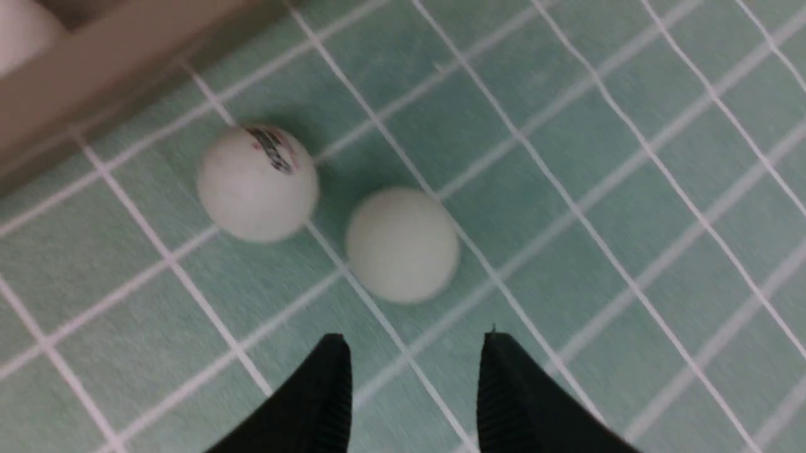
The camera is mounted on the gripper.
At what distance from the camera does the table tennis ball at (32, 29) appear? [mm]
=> 183 millimeters
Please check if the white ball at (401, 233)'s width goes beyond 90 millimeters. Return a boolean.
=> false
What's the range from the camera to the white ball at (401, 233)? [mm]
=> 192 millimeters
